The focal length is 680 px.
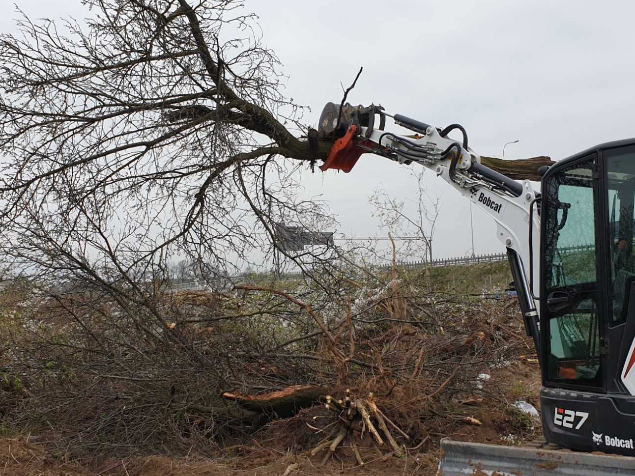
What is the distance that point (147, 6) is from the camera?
19.5 ft

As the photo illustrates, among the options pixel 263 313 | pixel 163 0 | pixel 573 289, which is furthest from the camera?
pixel 263 313

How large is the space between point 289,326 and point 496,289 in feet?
13.4

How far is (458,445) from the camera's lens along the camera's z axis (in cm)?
425

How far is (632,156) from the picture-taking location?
158 inches

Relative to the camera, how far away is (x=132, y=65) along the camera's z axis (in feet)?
20.4

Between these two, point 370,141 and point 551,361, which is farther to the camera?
point 370,141

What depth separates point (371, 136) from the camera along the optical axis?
6.17 meters

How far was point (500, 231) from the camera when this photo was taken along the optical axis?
5.20m

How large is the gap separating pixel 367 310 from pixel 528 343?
240 cm

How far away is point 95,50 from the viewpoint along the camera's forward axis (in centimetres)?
614

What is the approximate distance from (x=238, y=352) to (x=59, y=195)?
2.31 metres

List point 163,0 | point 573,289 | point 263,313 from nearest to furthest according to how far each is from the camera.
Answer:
point 573,289 → point 163,0 → point 263,313

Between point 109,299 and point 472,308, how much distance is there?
4537 millimetres

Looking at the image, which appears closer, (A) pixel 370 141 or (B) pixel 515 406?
(A) pixel 370 141

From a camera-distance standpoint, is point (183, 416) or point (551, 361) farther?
point (183, 416)

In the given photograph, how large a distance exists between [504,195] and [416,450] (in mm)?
2553

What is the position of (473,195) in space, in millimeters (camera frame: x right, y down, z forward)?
(1245, -337, 5457)

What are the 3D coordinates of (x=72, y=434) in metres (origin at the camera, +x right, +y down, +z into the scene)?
(-2.29, 1.83, 6.37)

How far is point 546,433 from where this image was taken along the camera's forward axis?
14.3ft

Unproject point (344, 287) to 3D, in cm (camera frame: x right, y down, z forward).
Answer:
(31, 56, 777)

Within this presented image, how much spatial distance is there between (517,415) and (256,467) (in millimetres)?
2901

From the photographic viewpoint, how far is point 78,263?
6.21m
